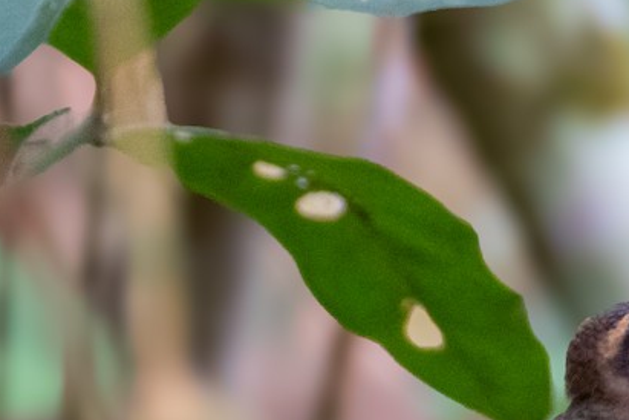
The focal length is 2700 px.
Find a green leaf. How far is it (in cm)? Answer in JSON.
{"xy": [380, 265], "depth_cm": 45.3}
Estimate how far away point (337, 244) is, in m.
0.452
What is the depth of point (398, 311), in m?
0.458
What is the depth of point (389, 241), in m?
0.449
